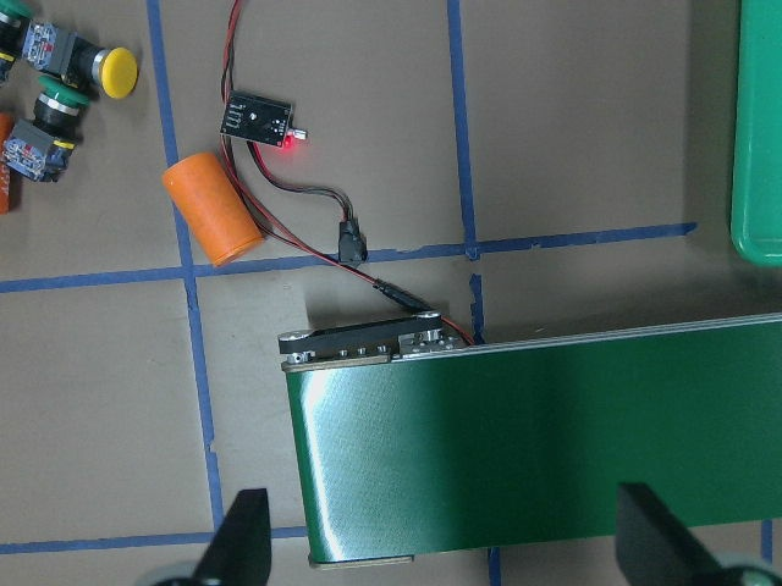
Query: Vertically, in the gripper's view, how far is the orange cylinder @ <202, 192> from the jaws' center line? Measure in centimetres.
Result: up: 10.4 cm
Query: What's the depth of the yellow-capped button in this frame? Measure in centimetres.
Result: 41.3 cm
Query: What's the depth to the orange cylinder @ <202, 192>? Measure in centimetres.
Result: 41.9 cm
Query: How much should the claw move across and up or down to aim at the yellow-capped button? Measure in centimetres.
Result: left: 21.5 cm and up: 19.4 cm
Query: Should the hand be moved left or right to match up with the orange cylinder @ <202, 192>?
Result: left
